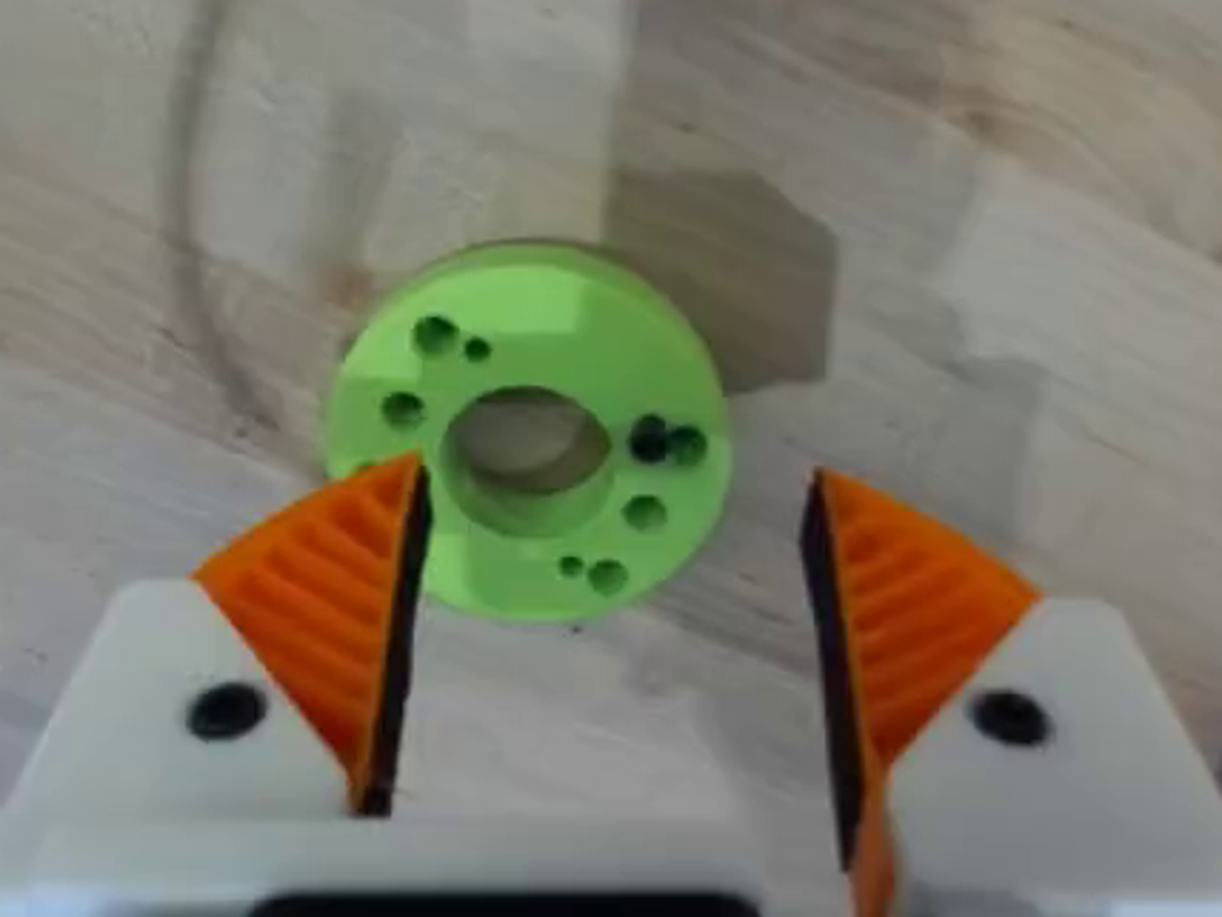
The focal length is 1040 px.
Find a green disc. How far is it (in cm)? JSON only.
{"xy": [526, 315], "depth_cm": 21.1}
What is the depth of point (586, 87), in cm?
21.0
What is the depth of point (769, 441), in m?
0.245
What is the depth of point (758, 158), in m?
0.215
